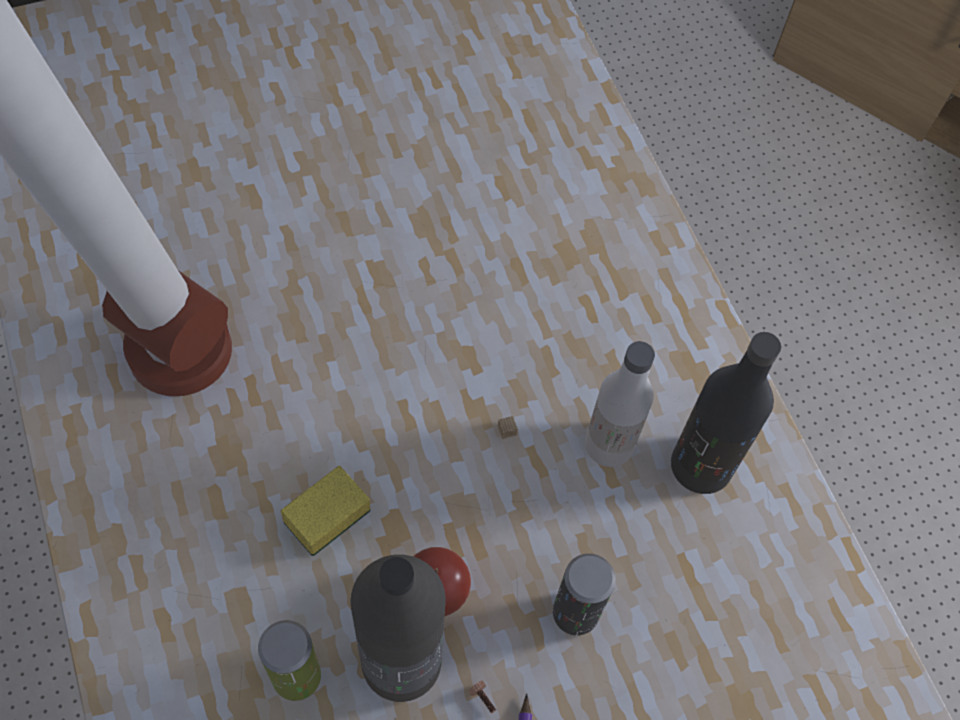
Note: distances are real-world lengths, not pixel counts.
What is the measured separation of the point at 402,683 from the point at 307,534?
21.3 cm

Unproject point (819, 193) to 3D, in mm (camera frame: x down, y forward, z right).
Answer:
(-383, 2739, 781)

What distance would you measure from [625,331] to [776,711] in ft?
1.61

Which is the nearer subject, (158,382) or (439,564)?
(439,564)

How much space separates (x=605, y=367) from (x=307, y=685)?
53.3 centimetres

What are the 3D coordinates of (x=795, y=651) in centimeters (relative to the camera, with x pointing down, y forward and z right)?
(32.6, 133.3, 35.3)

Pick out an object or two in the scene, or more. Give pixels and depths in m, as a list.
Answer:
- cube [507, 427]: 1.426 m

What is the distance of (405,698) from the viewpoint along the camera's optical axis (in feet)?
4.18

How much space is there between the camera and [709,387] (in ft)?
4.14

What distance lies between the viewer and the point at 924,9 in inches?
100.31

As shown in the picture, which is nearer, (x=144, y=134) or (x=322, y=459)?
(x=322, y=459)

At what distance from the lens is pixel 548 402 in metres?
1.47

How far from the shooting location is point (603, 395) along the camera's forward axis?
131.1 centimetres

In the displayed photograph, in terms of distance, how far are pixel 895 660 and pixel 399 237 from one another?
2.602 ft

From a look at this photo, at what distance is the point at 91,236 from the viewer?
1.13 m

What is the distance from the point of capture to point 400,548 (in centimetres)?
136.9

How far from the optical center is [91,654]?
1.30 m
